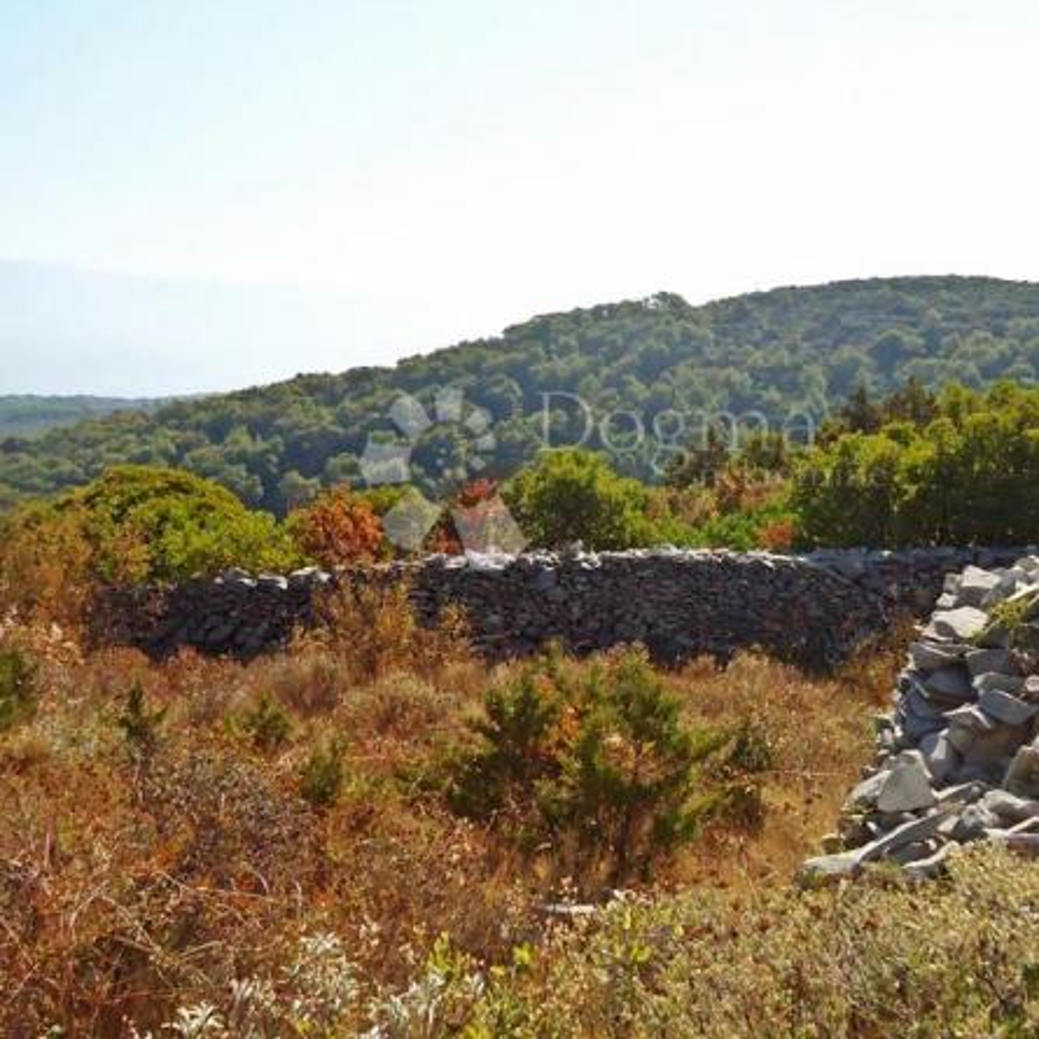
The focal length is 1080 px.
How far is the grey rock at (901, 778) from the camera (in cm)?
466.2
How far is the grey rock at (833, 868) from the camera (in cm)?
410.9
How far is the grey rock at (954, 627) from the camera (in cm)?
598.4
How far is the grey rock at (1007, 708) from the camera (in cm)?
489.1
